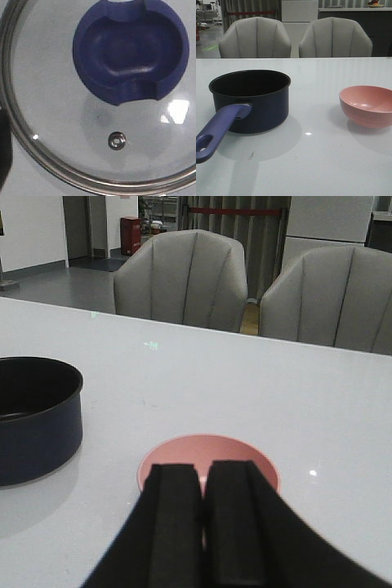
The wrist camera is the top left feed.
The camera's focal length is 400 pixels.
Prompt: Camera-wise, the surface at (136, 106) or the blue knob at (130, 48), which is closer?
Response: blue knob at (130, 48)

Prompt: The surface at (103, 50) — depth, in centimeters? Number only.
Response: 21.2

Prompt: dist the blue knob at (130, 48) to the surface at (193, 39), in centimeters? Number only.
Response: 6.7

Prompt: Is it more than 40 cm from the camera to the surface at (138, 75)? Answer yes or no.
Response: no

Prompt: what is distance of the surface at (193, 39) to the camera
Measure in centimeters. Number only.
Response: 25.9

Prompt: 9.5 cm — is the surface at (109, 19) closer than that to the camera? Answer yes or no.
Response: no

